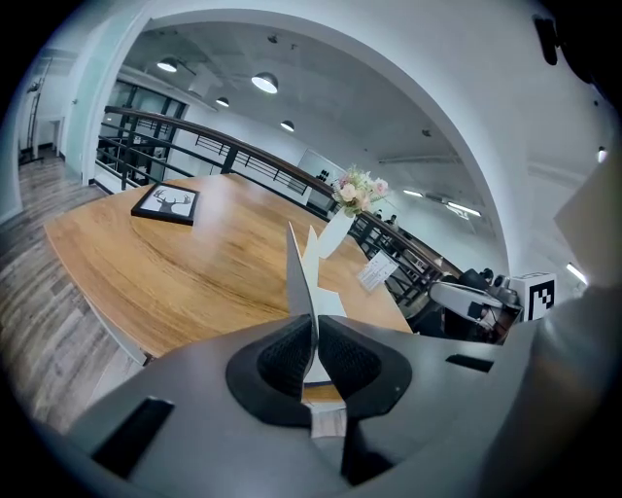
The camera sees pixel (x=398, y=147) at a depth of 3803 mm.
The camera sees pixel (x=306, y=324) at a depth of 97 mm.
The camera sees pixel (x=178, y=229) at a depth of 260 mm.
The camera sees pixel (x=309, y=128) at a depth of 4633 mm.
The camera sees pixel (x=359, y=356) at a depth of 66 mm.
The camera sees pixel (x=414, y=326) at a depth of 893 mm.
